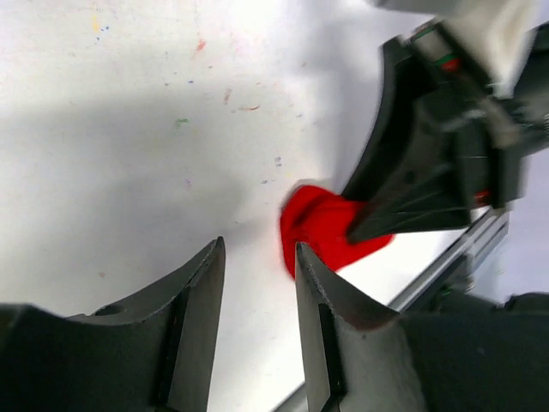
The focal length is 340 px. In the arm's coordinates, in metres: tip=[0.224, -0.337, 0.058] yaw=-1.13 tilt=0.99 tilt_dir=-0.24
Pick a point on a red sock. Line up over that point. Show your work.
Red sock: pixel (317, 216)
Where the gripper would land: (204, 229)
Offset right in the picture ≈ 0.067 m
Offset up in the picture ≈ 0.003 m
Picture right, in the arm's axes = (cos(yaw), sin(yaw)) = (cos(-1.13), sin(-1.13)) = (0.427, -0.904)
Picture up, in the arm's axes = (-sin(yaw), cos(yaw)) = (0.904, 0.427)
Move = offset right * picture right + offset up * picture up = 0.067 * (0.427, -0.904) + 0.003 * (0.904, 0.427) = (0.031, -0.059) m
Target = tip + move = (0.224, -0.337) + (0.031, -0.059) = (0.255, -0.396) m
Distance to move = sqrt(0.031^2 + (-0.059)^2) = 0.067 m
Lined up already (within 0.02 m)? 0.067 >= 0.02, so no
